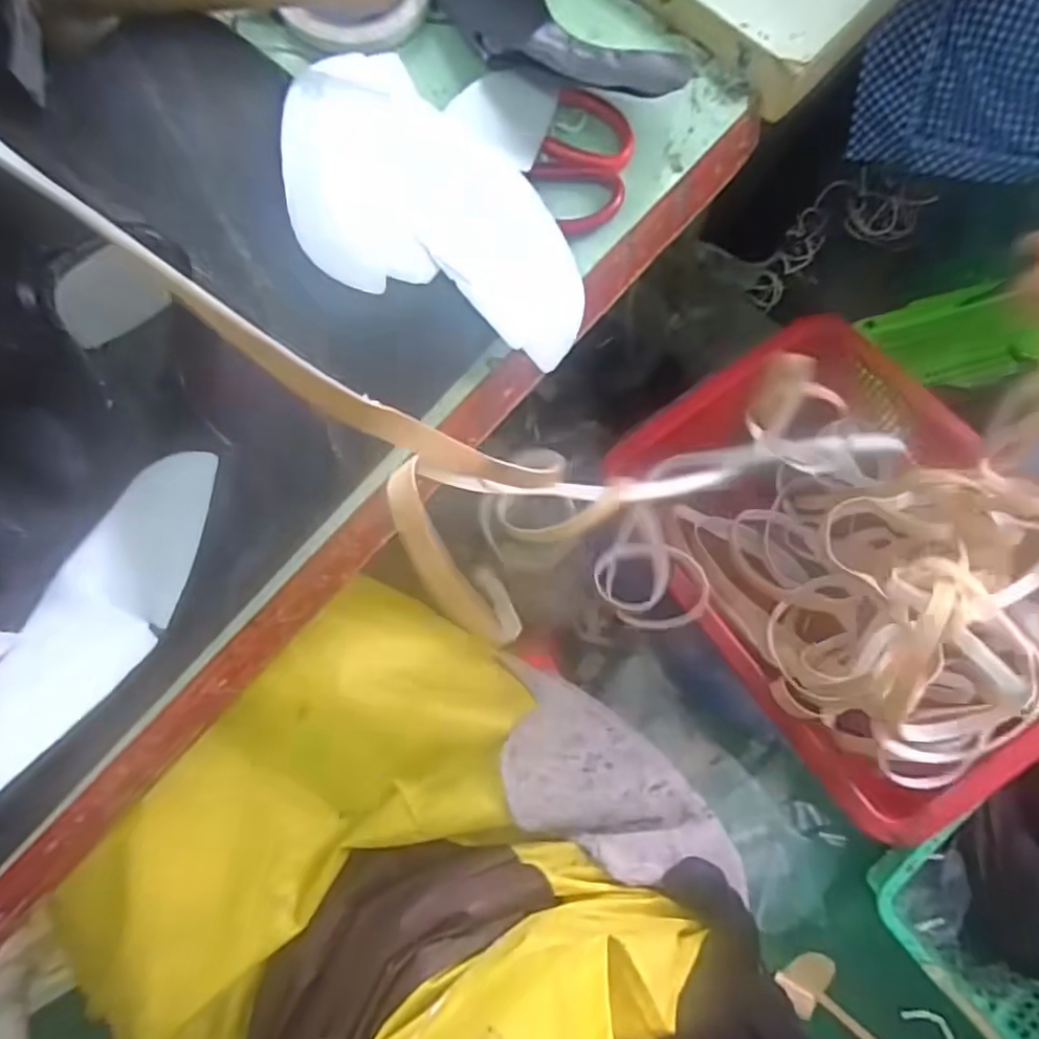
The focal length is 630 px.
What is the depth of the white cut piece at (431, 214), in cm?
35.7
